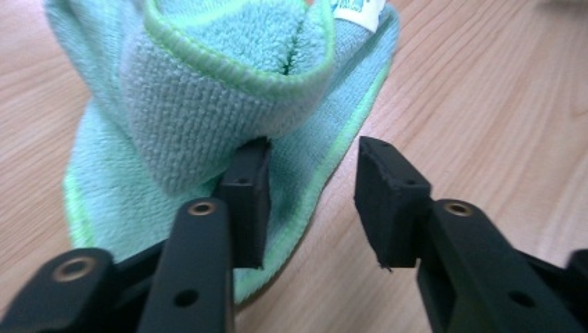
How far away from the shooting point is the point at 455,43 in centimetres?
17.8

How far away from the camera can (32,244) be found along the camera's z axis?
117mm

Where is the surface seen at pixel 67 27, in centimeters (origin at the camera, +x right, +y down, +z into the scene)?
(-8.8, -5.4, 11.5)

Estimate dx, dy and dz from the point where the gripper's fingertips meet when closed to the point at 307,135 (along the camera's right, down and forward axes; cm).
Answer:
(-0.4, -1.5, 1.8)

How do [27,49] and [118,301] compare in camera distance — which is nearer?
[118,301]

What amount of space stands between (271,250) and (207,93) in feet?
0.200

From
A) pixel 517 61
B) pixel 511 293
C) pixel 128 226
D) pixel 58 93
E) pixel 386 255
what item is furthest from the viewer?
pixel 517 61

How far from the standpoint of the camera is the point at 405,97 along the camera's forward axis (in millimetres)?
158

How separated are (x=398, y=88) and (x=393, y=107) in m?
0.014

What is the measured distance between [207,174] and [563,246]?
0.149 meters

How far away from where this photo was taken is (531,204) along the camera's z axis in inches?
5.31

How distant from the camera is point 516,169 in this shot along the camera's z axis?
142 mm

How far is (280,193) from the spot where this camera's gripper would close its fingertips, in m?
0.017

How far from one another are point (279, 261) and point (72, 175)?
3.36 inches

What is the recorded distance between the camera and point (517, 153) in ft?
0.480

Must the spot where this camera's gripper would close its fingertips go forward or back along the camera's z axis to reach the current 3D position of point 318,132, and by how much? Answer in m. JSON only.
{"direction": "forward", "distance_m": 0.022}

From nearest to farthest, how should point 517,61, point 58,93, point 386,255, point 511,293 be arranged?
point 511,293 < point 386,255 < point 58,93 < point 517,61

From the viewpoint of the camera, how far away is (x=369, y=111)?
0.149 meters

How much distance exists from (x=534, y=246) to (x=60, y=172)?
0.671 ft

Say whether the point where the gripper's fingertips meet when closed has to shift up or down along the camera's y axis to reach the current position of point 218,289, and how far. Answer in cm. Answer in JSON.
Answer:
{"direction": "down", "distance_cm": 1.9}

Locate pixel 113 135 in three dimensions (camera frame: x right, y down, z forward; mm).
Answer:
(-72, -12, 118)

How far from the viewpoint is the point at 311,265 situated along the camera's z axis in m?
0.119

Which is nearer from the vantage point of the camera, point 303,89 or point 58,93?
point 303,89

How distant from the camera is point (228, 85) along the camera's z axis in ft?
0.261

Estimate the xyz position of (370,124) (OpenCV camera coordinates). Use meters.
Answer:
(0.037, -0.021, 0.146)

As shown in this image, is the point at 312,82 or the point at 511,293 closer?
the point at 511,293

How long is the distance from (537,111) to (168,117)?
18.1 cm
